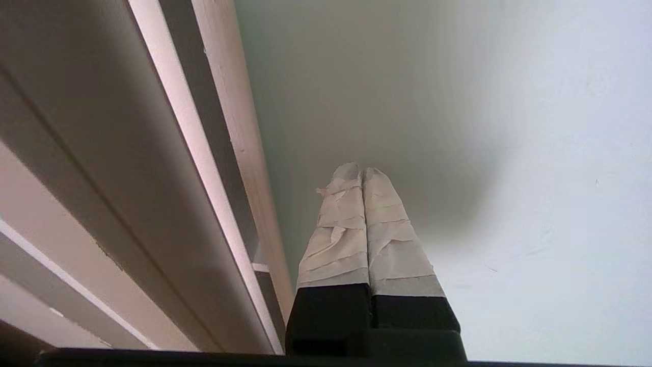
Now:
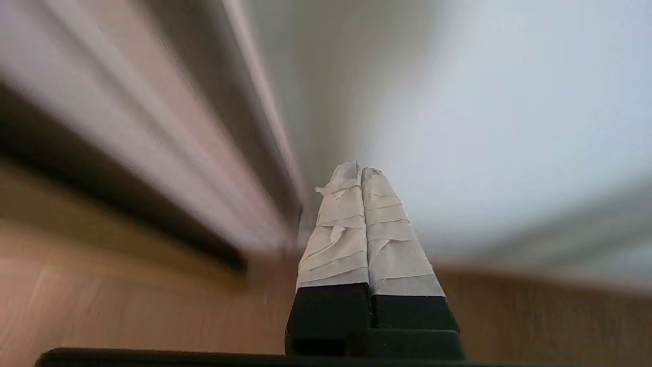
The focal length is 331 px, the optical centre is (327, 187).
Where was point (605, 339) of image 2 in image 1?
out of view
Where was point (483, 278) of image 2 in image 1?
out of view
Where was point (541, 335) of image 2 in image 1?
out of view
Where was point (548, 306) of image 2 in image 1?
out of view
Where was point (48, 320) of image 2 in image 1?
out of view
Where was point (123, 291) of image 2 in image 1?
out of view
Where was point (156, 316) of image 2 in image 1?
out of view
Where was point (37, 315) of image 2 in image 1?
out of view
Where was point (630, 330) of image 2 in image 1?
out of view
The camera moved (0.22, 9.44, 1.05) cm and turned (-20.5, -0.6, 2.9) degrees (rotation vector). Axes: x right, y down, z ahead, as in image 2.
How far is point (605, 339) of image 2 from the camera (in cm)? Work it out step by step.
In image 1: out of view, so can't triangulate
Depth ≈ 71.6 cm
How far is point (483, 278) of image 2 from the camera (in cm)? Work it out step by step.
In image 1: out of view, so can't triangulate
Depth ≈ 78.5 cm
